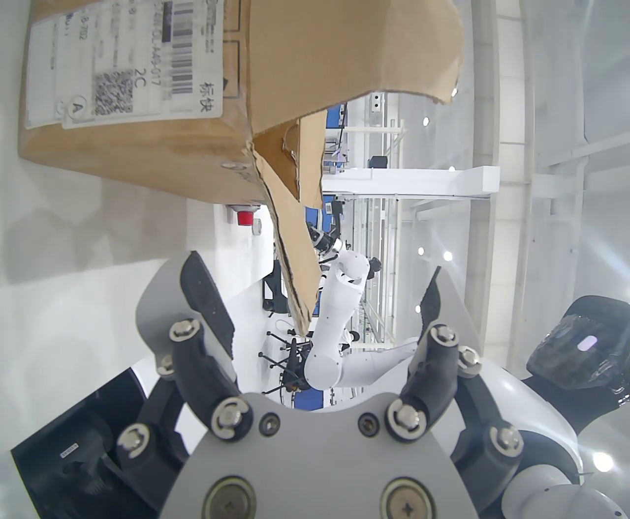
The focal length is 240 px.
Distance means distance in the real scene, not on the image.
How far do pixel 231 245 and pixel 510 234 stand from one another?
5874 mm

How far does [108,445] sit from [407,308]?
21.539ft

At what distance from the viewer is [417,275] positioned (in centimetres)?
645.8

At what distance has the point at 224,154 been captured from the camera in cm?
14.1

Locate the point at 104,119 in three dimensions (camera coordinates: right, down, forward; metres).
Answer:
(-0.130, -0.084, 0.130)

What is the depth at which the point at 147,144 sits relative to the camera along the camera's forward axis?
135mm

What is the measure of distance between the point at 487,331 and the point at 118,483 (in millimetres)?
6239

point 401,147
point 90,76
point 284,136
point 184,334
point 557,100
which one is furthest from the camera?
point 401,147

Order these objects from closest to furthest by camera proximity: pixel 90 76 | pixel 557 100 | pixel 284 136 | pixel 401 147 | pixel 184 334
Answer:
pixel 184 334 → pixel 90 76 → pixel 284 136 → pixel 557 100 → pixel 401 147

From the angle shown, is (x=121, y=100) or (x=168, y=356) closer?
(x=168, y=356)

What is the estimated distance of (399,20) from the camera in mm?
79

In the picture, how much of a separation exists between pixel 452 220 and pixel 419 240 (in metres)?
0.948

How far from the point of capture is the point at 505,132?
14.464ft

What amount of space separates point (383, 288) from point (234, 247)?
6.371 meters

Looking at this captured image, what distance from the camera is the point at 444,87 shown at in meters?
0.090

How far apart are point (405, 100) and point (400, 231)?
3.367 m

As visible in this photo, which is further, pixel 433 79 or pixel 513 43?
pixel 513 43

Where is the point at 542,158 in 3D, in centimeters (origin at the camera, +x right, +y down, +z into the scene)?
(424.6, -196.2, 423.5)

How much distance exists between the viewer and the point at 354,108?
19.474 ft

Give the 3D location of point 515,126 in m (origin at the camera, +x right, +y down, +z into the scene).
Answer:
(3.814, -2.634, 4.372)

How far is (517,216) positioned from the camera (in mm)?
4652

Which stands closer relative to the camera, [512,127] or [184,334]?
[184,334]

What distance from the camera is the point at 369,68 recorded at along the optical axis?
86 mm
